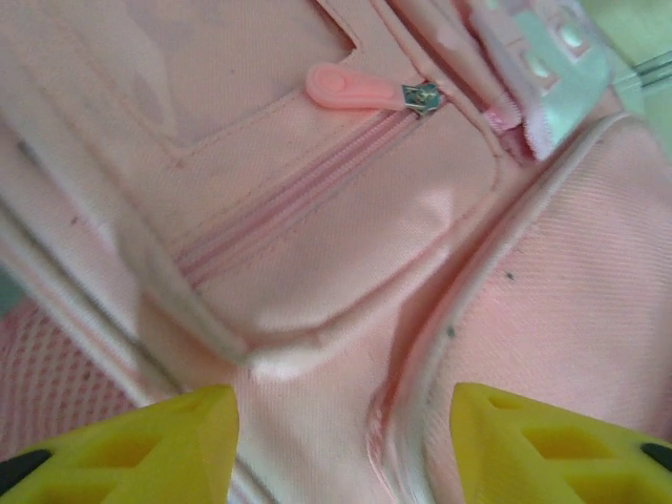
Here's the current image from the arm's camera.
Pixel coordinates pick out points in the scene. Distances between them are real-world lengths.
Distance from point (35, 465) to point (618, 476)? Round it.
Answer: around 3 inches
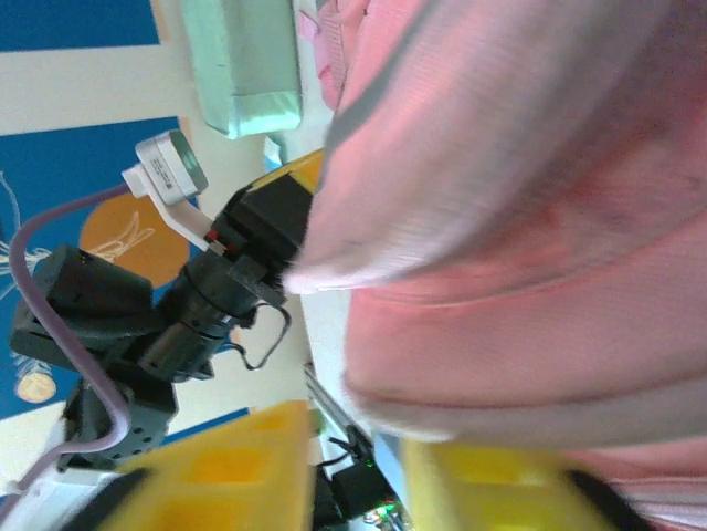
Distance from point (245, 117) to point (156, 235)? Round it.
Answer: around 12 inches
